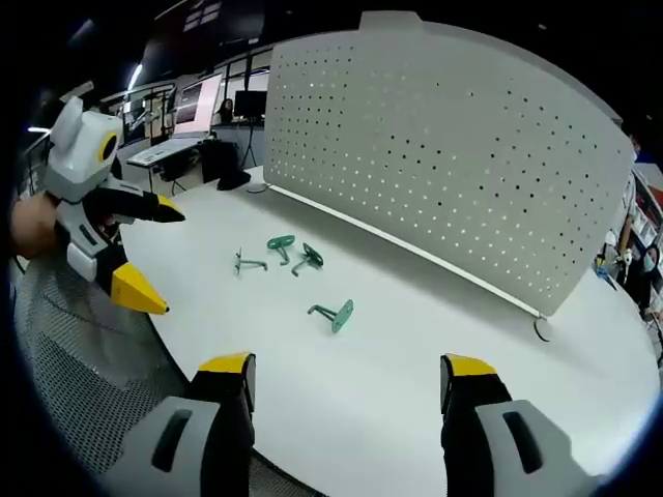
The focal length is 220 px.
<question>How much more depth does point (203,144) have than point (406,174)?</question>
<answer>Roughly 21.8 cm.</answer>
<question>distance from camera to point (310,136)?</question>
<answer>38.3 cm from the camera.</answer>
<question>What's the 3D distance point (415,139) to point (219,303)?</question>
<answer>It's about 35.3 cm.</answer>
